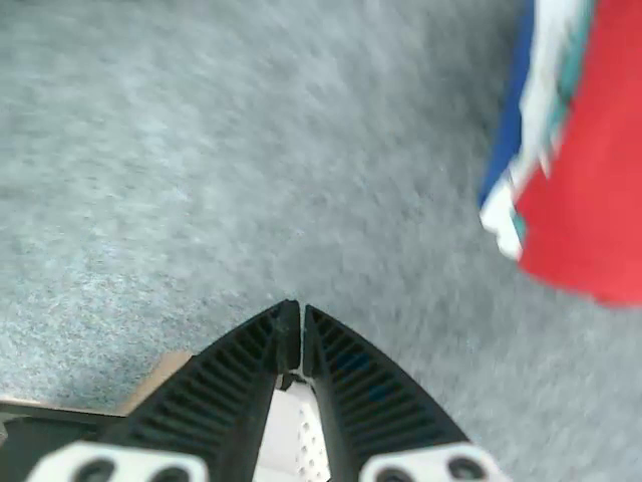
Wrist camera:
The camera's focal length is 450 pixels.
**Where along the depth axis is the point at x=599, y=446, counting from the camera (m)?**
0.270

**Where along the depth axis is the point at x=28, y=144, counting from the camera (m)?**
0.200

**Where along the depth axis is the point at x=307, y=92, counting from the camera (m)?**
0.188

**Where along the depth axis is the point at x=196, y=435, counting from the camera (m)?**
0.083

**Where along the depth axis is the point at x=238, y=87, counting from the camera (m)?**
0.188

